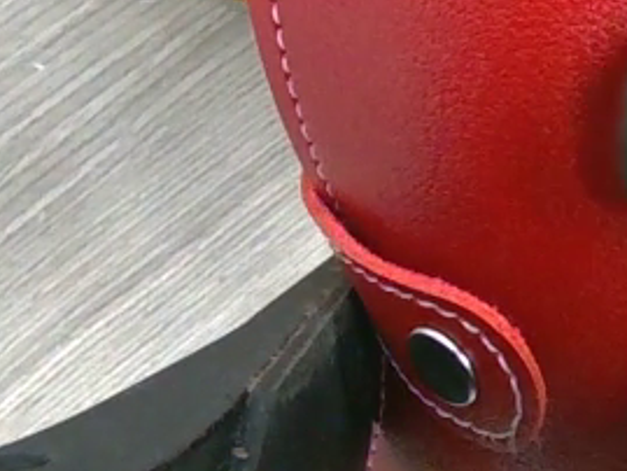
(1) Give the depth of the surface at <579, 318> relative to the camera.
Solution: about 0.10 m
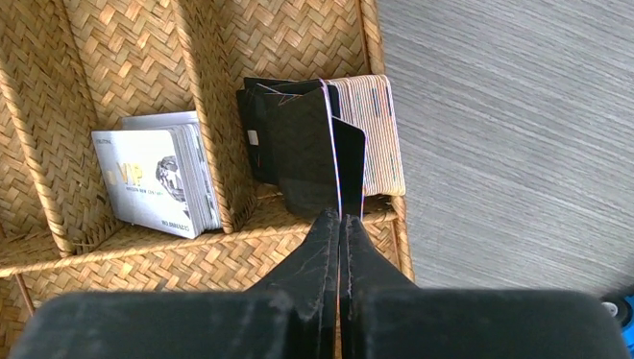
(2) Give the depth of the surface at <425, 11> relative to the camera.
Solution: about 0.23 m
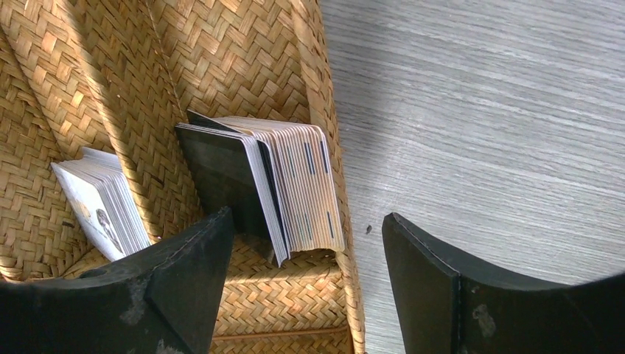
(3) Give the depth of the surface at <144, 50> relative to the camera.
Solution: about 0.14 m
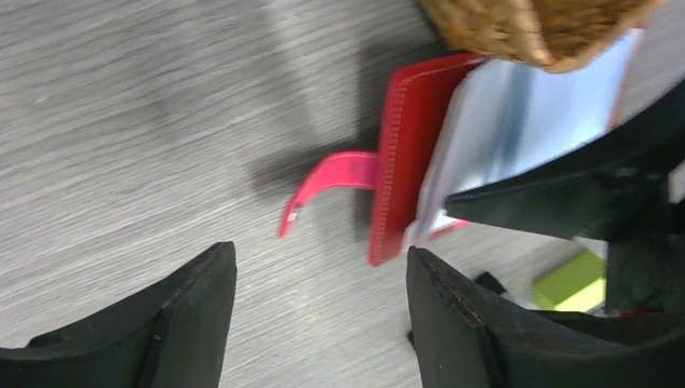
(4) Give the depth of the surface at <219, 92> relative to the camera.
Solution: about 0.18 m
